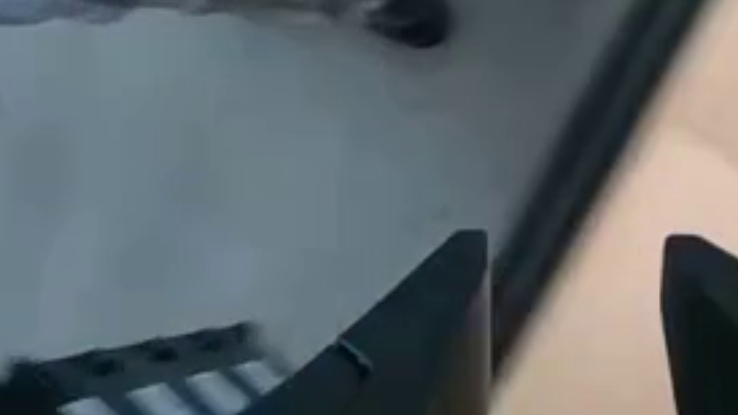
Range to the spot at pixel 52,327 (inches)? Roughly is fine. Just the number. 64
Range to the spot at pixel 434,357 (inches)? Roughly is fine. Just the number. 3
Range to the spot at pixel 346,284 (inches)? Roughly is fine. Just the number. 51
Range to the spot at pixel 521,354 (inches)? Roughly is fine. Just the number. 13
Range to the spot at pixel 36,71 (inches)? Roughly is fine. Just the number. 65
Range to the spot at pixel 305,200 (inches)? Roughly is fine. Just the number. 52
